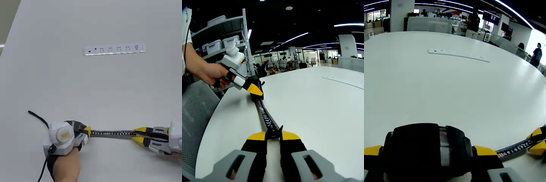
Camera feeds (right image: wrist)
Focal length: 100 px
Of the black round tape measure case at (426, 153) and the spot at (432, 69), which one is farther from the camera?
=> the spot at (432, 69)
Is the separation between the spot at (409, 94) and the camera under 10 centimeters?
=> no
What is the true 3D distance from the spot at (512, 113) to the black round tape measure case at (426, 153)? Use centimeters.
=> 25.0 centimeters
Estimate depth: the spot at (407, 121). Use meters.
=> 0.150 meters
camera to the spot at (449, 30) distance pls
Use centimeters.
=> 91.5 centimeters
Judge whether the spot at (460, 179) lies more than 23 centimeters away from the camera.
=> no
